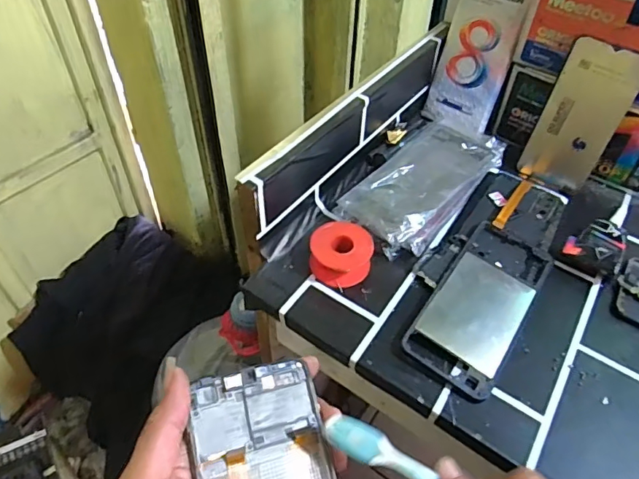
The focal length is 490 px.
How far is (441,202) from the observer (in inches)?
18.21

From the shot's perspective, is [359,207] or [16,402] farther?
[16,402]

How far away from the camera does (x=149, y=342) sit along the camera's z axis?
981mm

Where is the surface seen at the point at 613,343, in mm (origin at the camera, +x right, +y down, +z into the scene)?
(241, 84, 396)

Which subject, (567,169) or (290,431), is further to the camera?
(567,169)

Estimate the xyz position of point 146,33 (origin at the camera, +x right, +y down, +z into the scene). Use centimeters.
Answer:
(-25.3, -30.6, 72.1)

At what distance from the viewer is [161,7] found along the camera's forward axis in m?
0.71

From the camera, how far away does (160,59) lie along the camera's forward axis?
0.75 meters

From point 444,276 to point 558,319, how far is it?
0.326ft

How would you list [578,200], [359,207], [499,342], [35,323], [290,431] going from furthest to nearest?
[35,323], [578,200], [359,207], [499,342], [290,431]

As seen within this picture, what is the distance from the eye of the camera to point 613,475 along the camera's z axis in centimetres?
33.5

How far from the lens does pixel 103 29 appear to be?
2.607 feet

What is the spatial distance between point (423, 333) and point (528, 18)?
33.1cm

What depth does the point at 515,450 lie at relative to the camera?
1.132 feet

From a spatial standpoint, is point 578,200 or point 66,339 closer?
point 578,200

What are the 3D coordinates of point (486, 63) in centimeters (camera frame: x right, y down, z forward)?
(18.4, -19.5, 52.0)

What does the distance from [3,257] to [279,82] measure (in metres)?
0.60

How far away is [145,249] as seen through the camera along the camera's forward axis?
3.203ft

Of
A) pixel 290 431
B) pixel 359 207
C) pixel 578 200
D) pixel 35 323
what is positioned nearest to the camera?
pixel 290 431

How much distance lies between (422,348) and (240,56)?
26.56 inches

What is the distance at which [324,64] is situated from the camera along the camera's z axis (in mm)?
1018

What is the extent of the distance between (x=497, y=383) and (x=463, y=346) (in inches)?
1.37

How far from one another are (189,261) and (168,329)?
5.69 inches
